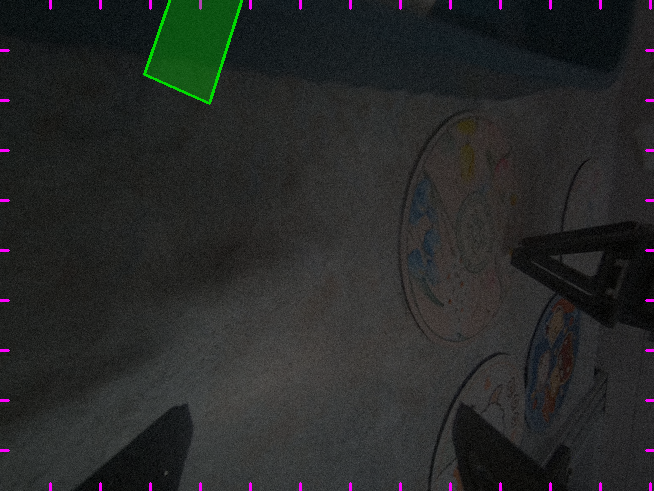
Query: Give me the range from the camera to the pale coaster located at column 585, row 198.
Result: About 36.5 cm
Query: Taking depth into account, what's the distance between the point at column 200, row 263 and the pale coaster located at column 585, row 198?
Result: About 46.8 cm
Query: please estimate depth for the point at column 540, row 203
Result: About 29.4 cm
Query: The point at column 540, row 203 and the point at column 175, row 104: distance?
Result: About 33.9 cm
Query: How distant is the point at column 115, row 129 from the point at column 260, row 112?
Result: About 5.5 cm
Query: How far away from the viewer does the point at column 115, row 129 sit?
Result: About 9.8 cm
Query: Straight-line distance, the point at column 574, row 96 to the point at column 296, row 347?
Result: About 39.8 cm
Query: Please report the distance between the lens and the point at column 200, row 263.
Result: About 11.7 cm
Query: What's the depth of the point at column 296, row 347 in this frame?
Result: About 14.7 cm
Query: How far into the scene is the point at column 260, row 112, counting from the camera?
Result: About 12.5 cm
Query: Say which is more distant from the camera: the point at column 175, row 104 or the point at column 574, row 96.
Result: The point at column 574, row 96
